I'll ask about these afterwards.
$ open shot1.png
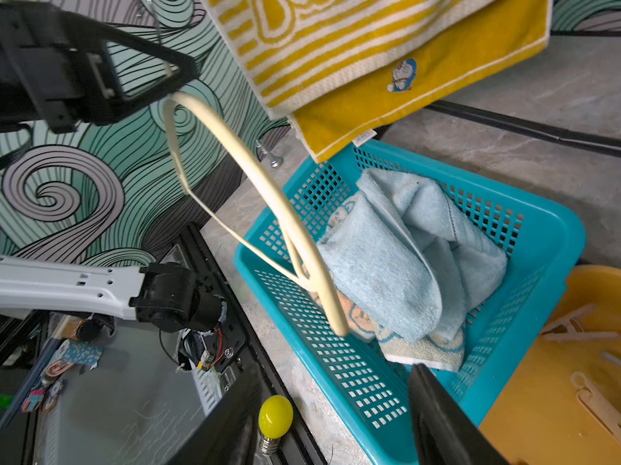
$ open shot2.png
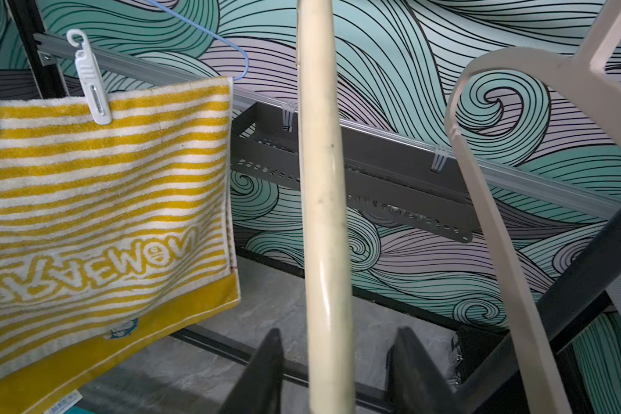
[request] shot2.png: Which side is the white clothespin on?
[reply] left
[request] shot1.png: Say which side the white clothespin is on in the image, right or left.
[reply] right
